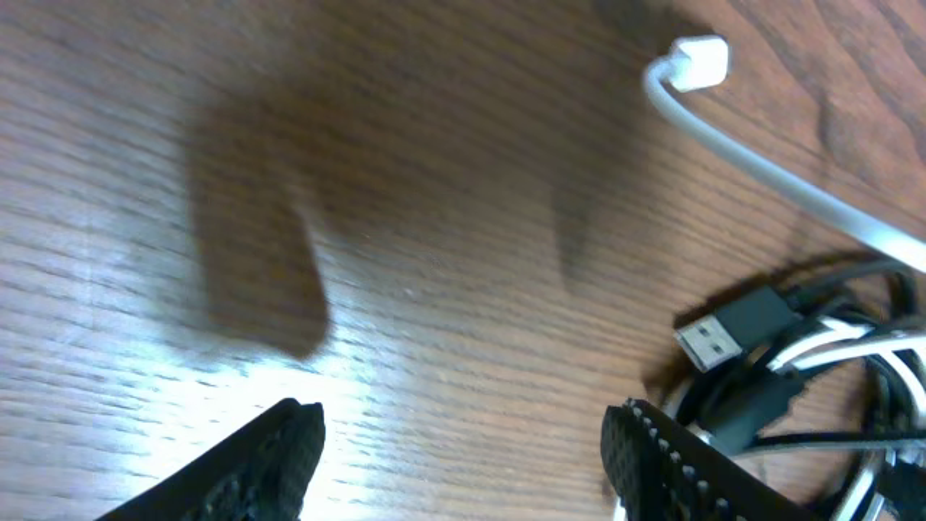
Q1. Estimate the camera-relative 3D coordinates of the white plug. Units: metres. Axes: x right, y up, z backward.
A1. (0.054, 0.049, -0.109)

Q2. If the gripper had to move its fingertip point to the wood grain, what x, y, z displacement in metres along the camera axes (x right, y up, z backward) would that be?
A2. (-0.022, 0.045, -0.006)

